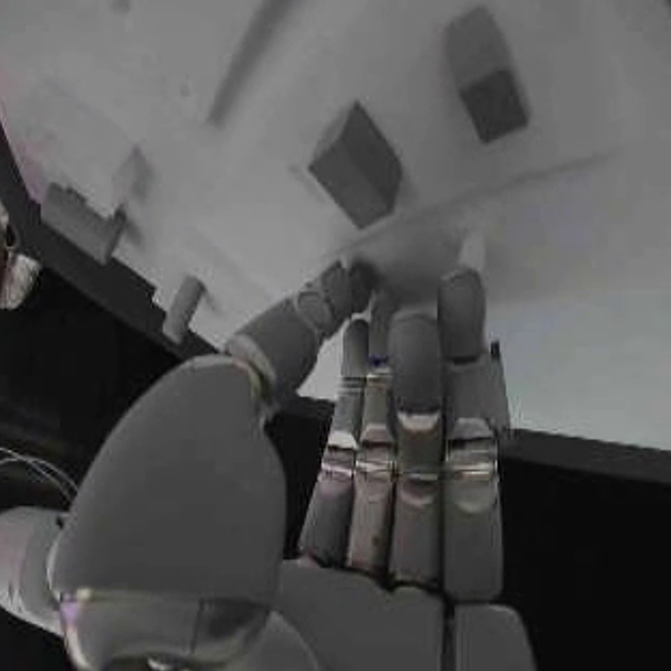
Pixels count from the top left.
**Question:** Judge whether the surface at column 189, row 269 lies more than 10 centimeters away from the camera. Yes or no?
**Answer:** yes

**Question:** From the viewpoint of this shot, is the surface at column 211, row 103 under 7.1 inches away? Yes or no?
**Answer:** yes

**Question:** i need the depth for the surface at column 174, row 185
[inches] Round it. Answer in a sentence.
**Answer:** Relative to the camera, the surface at column 174, row 185 sits at a depth of 5 inches.

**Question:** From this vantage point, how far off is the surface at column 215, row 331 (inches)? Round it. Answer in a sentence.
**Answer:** From the viewpoint of this photo, the surface at column 215, row 331 is 10 inches away.

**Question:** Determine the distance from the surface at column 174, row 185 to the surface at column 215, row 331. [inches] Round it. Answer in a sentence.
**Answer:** As the crow flies, the surface at column 174, row 185 to the surface at column 215, row 331 is 6 inches.

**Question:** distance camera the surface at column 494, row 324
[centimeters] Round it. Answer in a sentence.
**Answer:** Measured from the camera, the surface at column 494, row 324 is 13 centimeters away.

